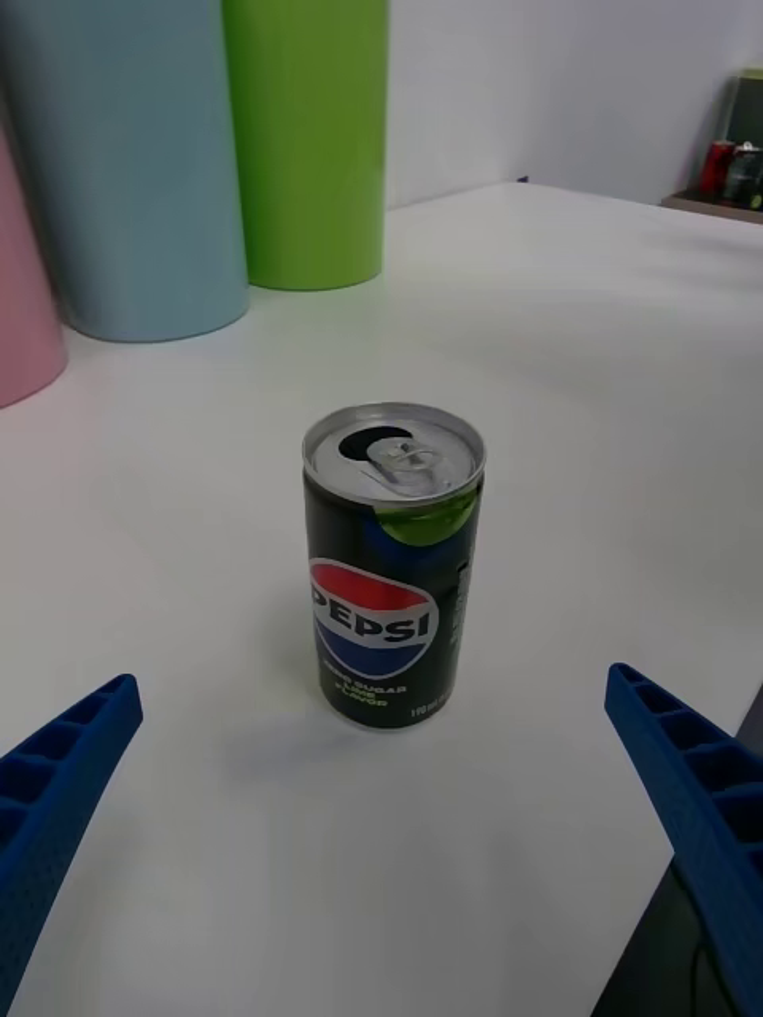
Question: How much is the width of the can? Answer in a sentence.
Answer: The can has a width of 49 mm.

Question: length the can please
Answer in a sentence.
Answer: Measured along its longest side, the can is about 112 mm.

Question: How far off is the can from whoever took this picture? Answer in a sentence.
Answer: The estimated depth of the can from the camera is 172 mm.

